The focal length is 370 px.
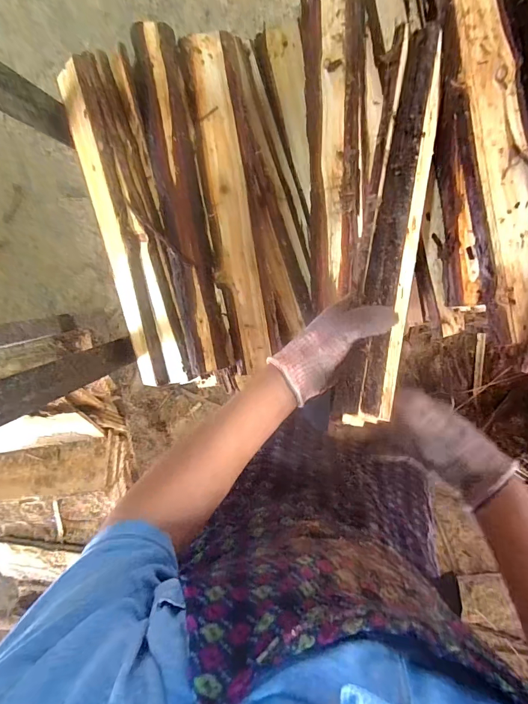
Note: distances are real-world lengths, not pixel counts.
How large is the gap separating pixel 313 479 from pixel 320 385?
19.0 centimetres

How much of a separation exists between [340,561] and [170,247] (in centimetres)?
45.7

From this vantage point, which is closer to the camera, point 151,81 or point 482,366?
point 151,81

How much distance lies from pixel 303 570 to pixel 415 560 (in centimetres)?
34.9

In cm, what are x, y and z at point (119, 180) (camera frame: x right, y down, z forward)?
(-21.5, -25.4, 55.5)

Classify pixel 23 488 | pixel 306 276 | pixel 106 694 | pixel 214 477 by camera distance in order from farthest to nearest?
pixel 23 488 > pixel 306 276 > pixel 214 477 > pixel 106 694

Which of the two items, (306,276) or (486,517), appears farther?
(306,276)

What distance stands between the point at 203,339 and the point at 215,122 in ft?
1.026

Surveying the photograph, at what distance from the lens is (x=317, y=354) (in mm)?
389

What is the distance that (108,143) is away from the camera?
54.3cm

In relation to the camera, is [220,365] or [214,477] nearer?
[214,477]

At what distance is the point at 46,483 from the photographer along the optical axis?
1.106 meters

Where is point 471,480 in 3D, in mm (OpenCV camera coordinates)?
(217, 134, 390)

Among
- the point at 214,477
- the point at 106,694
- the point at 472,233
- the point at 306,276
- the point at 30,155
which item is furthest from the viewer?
the point at 30,155

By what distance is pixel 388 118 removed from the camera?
437 mm

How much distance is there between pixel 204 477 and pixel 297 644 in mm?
194

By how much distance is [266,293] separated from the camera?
57.5 cm

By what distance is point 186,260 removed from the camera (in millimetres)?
547

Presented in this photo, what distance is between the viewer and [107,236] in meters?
0.603

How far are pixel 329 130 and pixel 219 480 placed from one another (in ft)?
1.582

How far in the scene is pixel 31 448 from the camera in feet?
3.733

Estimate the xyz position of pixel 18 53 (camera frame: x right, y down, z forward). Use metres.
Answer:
(-0.763, -0.927, 1.163)

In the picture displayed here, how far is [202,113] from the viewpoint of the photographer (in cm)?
53.1
